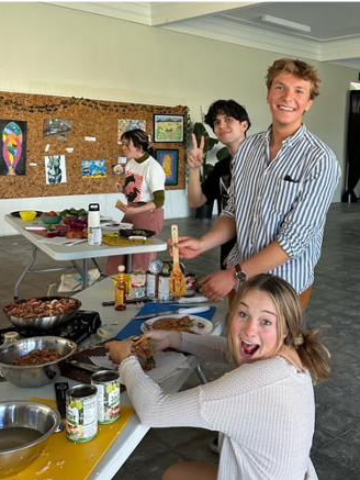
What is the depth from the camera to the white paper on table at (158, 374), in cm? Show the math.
Opposite edges: (93, 363), (187, 359)
True span across the view ≈ 29.2 cm
Apparent span = √((187 − 93)² + (363 − 359)²) = 94 px
Focal length ≈ 540 px
Depth = focal length × true span ÷ apparent span = 540 × 29.2 ÷ 94 = 167.7 cm
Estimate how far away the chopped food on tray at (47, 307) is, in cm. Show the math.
Opposite edges: (3, 309), (80, 305)
True span across the view ≈ 27.1 cm
Apparent span = √((80 − 3)² + (309 − 305)²) = 77 px
Depth = focal length × true span ÷ apparent span = 540 × 27.1 ÷ 77 = 190.1 cm
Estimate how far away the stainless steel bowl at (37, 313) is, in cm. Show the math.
Opposite edges: (4, 312), (81, 304)
True span across the view ≈ 25.4 cm
Apparent span = √((81 − 4)² + (312 − 304)²) = 77 px
Depth = focal length × true span ÷ apparent span = 540 × 25.4 ÷ 77 = 178.1 cm
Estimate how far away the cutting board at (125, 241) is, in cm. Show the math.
Opposite edges: (102, 239), (148, 239)
True span across the view ≈ 31.2 cm
Apparent span = 148 − 102 = 46 px
Depth = focal length × true span ÷ apparent span = 540 × 31.2 ÷ 46 = 366.3 cm
